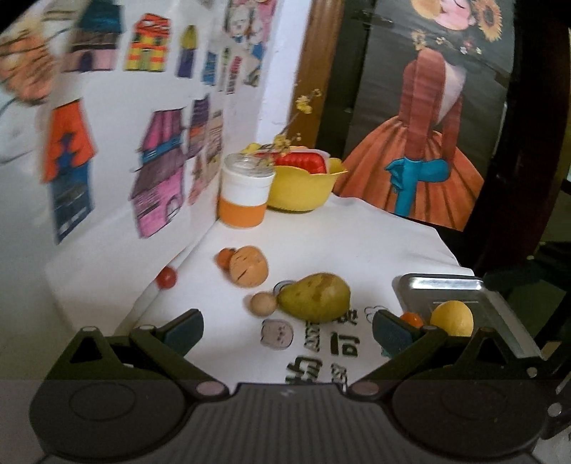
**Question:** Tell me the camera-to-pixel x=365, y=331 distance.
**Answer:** 0.277m

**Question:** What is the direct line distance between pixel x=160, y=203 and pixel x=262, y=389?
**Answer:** 0.209m

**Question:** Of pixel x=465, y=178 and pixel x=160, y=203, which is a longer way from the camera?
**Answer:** Pixel x=465, y=178

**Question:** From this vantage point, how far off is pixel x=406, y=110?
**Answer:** 0.727m

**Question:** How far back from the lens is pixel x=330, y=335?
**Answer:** 0.264m

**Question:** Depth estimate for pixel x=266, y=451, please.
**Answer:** 0.036m

